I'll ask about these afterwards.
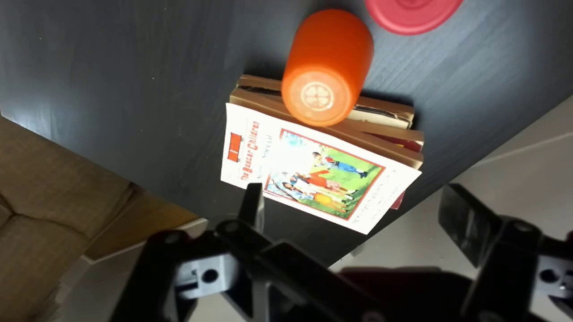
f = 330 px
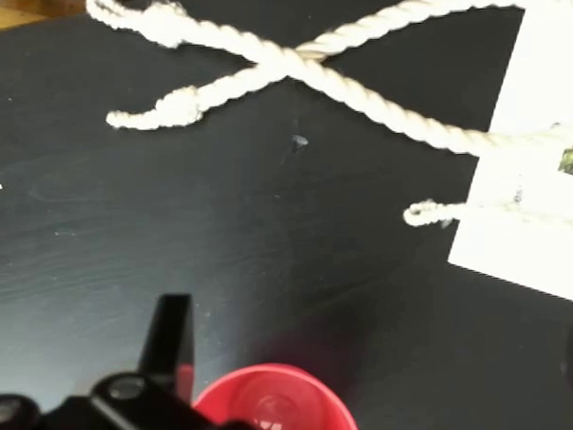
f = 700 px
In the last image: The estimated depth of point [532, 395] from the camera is 0.363 meters.
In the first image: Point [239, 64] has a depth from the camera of 0.338 meters.
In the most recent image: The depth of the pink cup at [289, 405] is 0.355 meters.
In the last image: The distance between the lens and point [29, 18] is 0.899 meters.
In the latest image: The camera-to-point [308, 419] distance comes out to 0.348 meters.
